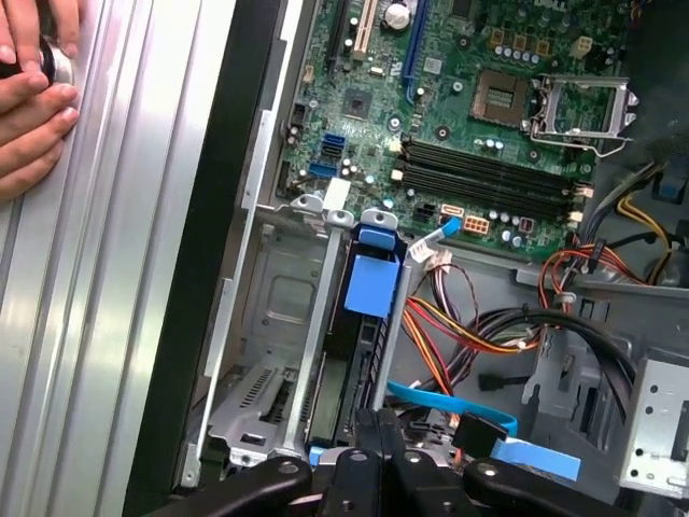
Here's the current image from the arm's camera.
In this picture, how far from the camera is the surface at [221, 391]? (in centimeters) 28.6 cm.
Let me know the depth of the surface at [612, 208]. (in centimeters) 33.1 cm.
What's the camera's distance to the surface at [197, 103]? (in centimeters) 35.7 cm.
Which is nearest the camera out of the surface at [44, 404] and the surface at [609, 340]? The surface at [609, 340].
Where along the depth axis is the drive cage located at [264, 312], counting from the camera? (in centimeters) 35.7 cm.
